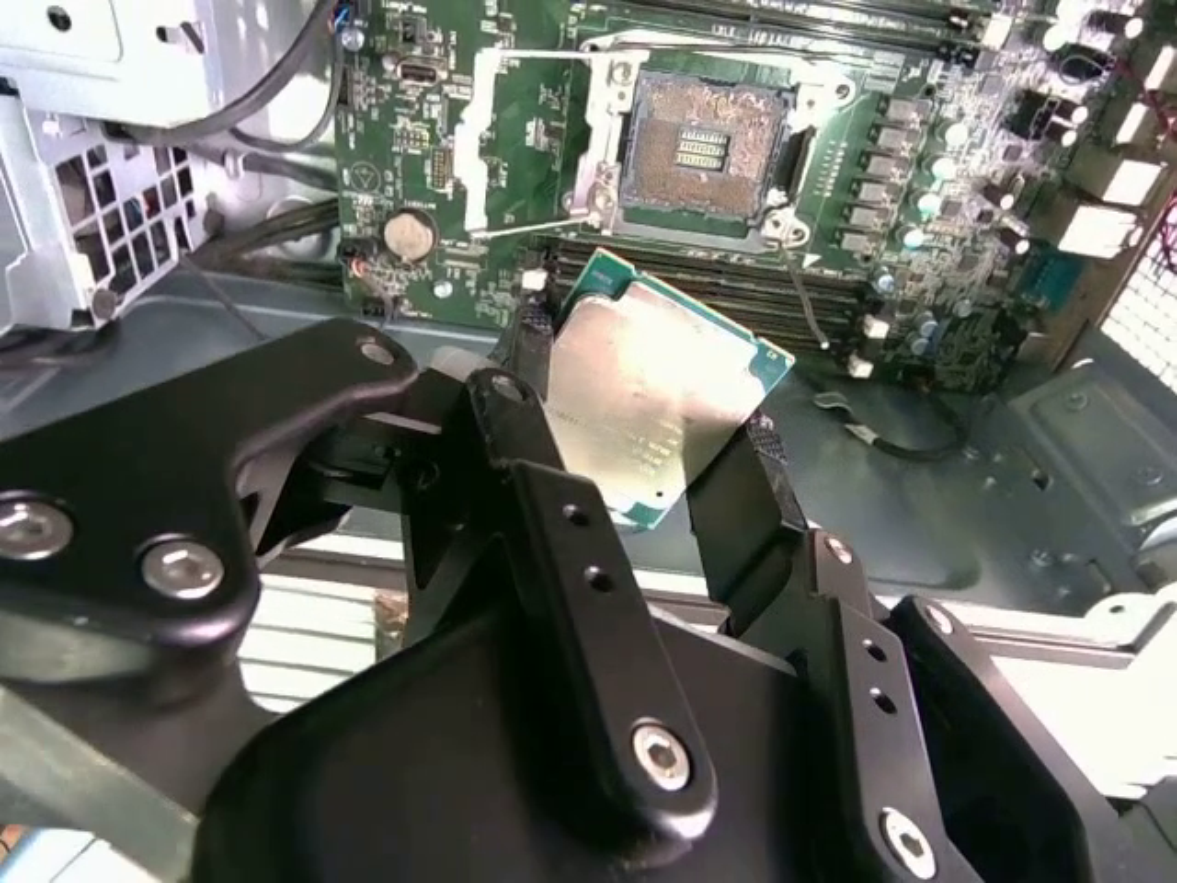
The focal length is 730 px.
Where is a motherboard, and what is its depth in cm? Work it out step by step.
Position in the image: (885, 183)
Edge pixels: (342, 195), (1148, 195)
Apparent span = 1148 - 342 = 806 px
Physical span ~ 30.5 cm
Depth = focal length * physical span / apparent span = 730 * 30.5 / 806 = 27.6 cm
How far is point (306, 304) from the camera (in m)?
0.328
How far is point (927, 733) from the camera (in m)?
0.104
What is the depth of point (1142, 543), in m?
0.219
